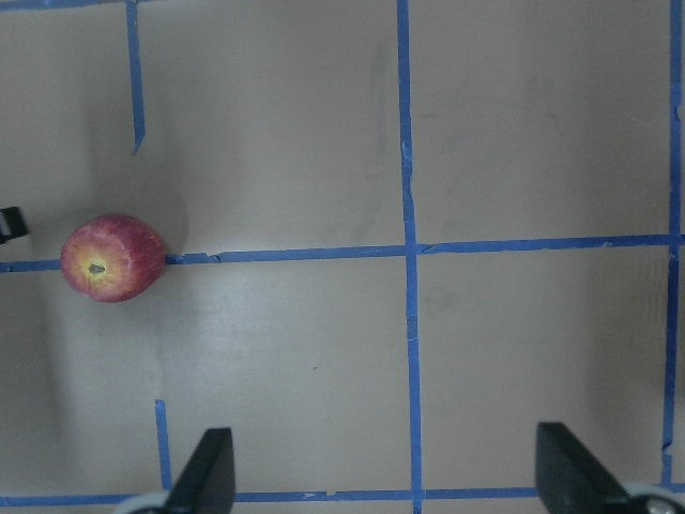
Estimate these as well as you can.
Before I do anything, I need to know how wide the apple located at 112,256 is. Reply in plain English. Approximately 7.8 centimeters.
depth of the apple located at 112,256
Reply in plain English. Close to 41.2 centimeters.
